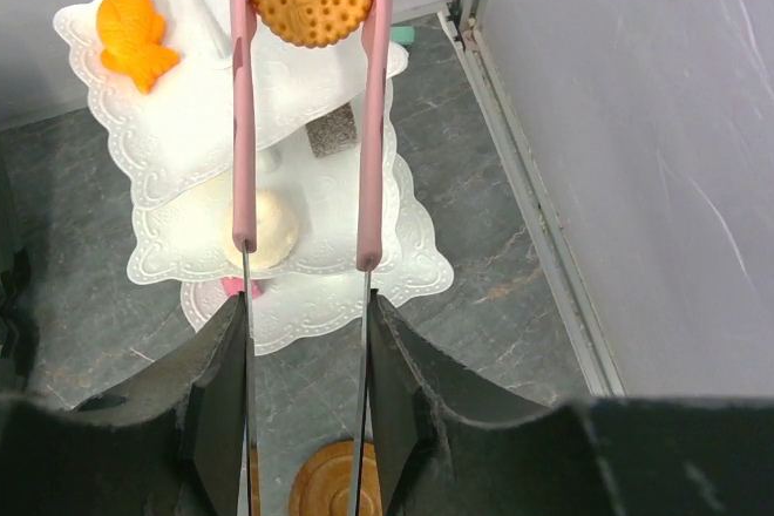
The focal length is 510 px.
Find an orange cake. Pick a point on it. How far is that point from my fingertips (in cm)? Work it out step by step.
Where the fingertips would meet: pixel (309, 305), depth ≈ 15.0 cm
Orange cake: pixel (129, 33), depth ≈ 27.0 cm
Forward = object depth - fingertip depth = 27.0 - 15.0 = 12.0 cm
Right of the fingertips ≈ -9.8 cm
Down from the fingertips ≈ -13.2 cm
Total distance = √(forward² + right² + down²) = √(12.0² + (-9.8)² + (-13.2)²) = 20.4 cm
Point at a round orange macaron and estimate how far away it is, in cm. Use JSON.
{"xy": [312, 0], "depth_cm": 16.0}
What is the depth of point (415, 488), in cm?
7.4
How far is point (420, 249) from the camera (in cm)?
46.8
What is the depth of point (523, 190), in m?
0.502
